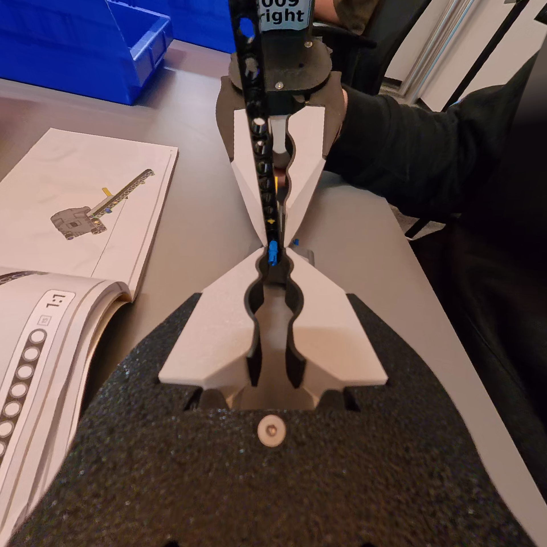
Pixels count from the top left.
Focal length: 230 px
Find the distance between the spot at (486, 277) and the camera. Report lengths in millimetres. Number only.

240

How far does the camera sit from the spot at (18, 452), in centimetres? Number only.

10.2

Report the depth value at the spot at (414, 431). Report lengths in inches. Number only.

2.1

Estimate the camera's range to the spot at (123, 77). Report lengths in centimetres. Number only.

27.3

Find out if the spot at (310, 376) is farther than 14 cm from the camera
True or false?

false

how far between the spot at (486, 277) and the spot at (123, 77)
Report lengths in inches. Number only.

18.4

